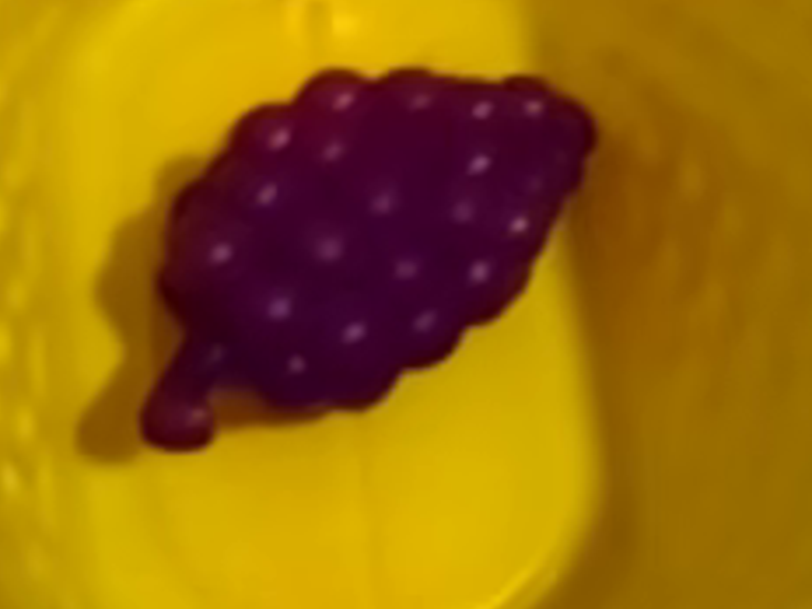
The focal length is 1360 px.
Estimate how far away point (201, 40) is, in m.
0.337
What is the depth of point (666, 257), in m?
0.317
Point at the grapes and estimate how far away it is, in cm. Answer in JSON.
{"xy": [365, 239], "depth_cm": 27.9}
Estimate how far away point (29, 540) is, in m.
0.278
